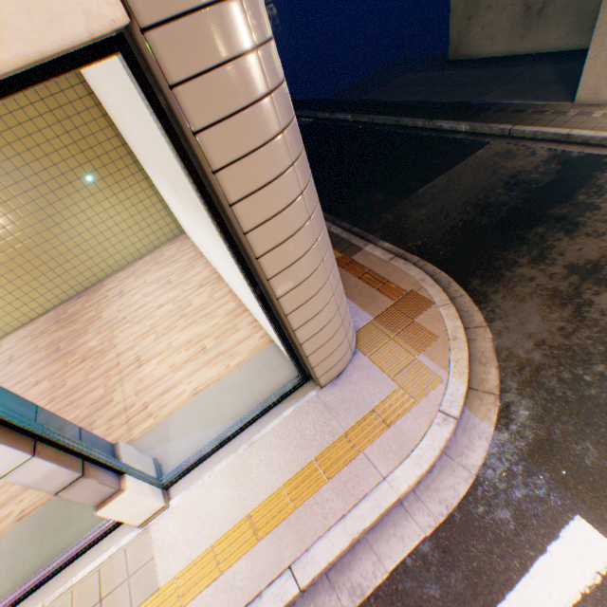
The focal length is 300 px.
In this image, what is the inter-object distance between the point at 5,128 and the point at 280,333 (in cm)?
802

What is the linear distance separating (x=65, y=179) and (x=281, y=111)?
7.86 m

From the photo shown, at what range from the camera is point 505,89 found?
33.7 ft

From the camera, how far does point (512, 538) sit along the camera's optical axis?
10.0 feet

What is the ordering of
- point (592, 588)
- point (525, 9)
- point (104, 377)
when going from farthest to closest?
point (525, 9), point (104, 377), point (592, 588)

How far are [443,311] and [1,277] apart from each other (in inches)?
414

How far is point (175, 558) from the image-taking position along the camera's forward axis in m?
3.60

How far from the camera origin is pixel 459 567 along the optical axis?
3.02m

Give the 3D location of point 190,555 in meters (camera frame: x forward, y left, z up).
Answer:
(3.58, 1.34, -2.97)

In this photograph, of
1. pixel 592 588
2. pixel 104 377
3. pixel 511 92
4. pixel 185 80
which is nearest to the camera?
pixel 185 80

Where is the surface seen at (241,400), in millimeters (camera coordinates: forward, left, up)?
(4848, 992, -1553)

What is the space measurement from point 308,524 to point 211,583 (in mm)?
1219

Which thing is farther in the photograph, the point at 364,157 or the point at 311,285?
the point at 364,157

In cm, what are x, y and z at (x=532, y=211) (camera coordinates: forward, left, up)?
(618, -466, 188)

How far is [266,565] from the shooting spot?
10.8ft

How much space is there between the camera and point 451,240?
6277 mm

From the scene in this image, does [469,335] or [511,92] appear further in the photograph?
[511,92]

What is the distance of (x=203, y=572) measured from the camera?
135 inches

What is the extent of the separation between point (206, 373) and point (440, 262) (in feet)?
16.1

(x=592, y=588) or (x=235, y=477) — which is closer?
(x=592, y=588)

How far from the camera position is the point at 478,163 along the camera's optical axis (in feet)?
26.2

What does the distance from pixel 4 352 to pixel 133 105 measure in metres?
8.53

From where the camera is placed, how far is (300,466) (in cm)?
390
